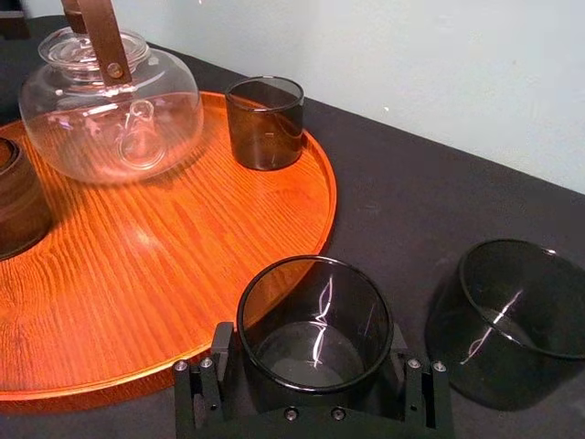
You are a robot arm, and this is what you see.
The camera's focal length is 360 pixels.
Which is nearer to the camera, would you say: the spot at pixel (386, 156) or the spot at pixel (513, 281)?
The spot at pixel (513, 281).
is the spot at pixel (305, 343) further away than 17 inches from cam
Answer yes or no.
No.
Tell me the distance from the camera to the spot at pixel (182, 295). Round it.
Around 9 inches.
